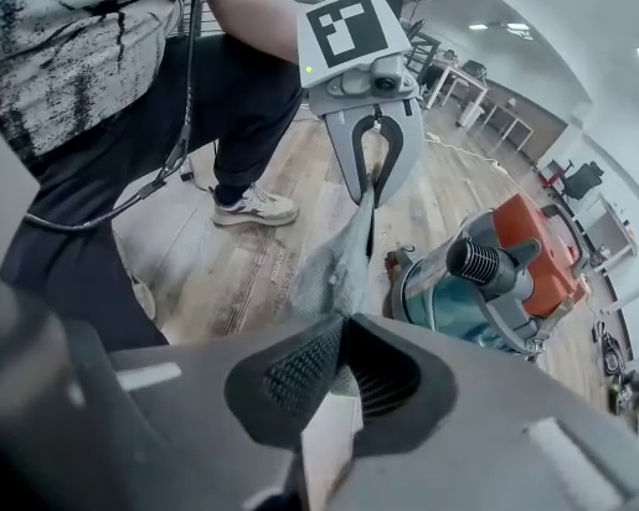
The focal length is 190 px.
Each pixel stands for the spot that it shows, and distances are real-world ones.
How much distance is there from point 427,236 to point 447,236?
0.132 meters

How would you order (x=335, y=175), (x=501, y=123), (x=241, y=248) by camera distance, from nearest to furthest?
1. (x=241, y=248)
2. (x=335, y=175)
3. (x=501, y=123)

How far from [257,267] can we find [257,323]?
0.524ft

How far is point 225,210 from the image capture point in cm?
53.7

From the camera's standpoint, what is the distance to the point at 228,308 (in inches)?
19.48

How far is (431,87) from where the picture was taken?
6.757ft

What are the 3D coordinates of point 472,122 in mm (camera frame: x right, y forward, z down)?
(2663, 2095, -2292)

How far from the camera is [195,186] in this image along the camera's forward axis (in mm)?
650

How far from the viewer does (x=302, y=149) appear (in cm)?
85.9

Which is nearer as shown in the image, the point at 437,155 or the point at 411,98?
the point at 411,98

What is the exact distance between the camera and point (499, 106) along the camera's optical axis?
274.3 cm

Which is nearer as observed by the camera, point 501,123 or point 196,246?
point 196,246

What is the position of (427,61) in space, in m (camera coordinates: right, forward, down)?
(1.592, 1.631, -2.971)

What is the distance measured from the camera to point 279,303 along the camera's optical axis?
523mm

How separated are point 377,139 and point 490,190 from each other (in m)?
1.091

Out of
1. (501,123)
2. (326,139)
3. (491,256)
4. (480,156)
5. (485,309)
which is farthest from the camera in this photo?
(501,123)

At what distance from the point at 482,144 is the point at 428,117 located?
1.020 m

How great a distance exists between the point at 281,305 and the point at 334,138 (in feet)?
1.497

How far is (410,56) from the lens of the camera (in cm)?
177.4

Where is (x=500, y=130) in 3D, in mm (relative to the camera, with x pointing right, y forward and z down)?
(5106, 3053, -3394)

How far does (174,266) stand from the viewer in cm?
51.5

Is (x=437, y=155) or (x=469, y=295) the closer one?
(x=469, y=295)

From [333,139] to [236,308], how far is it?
48.6 cm
